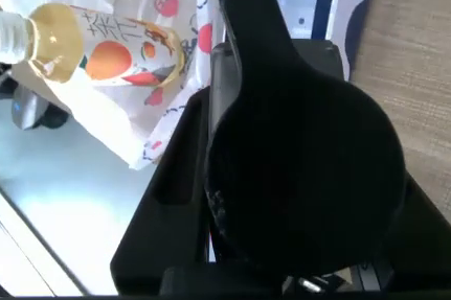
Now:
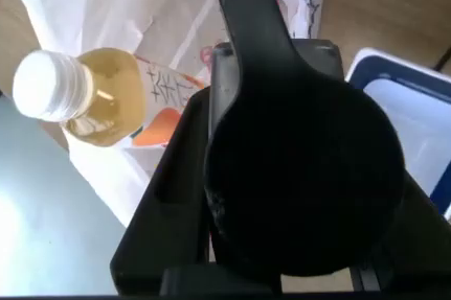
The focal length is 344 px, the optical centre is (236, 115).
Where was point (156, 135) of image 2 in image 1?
[104, 66]
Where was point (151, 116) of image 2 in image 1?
[90, 47]
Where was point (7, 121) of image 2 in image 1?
[76, 139]
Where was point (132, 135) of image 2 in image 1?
[81, 65]
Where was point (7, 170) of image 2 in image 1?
[86, 181]
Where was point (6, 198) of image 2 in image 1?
[91, 204]
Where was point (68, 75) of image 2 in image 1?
[13, 24]
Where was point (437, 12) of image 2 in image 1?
out of view
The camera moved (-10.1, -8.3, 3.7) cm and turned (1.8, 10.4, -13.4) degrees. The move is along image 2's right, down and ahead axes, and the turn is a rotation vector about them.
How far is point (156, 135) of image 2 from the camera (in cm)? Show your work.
Match in image 1: (104, 66)
Lens distortion: small
Corrected for the turn = (104, 66) rotated by (-1.8, -10.4, 13.4) degrees = (43, 34)
Disparity in x = 43 - 156 = -113 px
Pixels from centre = 43 - 236 = -193 px
Depth = (focal length × move right - pixels from centre × move ahead) / disparity = (344 × (-10.1) - (-193) × 3.7) / (-113) = (-3474.4 - (-714.1)) / (-113) = -2760.3 / (-113) = 24.4 cm
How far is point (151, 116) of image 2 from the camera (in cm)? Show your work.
Match in image 1: (90, 47)
Lens distortion: small
Corrected for the turn = (90, 47) rotated by (-1.8, -10.4, 13.4) degrees = (33, 10)
Disparity in x = 33 - 151 = -118 px
Pixels from centre = 33 - 236 = -203 px
Depth = (focal length × move right - pixels from centre × move ahead) / disparity = (344 × (-10.1) - (-203) × 3.7) / (-118) = (-3474.4 - (-751.1)) / (-118) = -2723.3 / (-118) = 23.1 cm
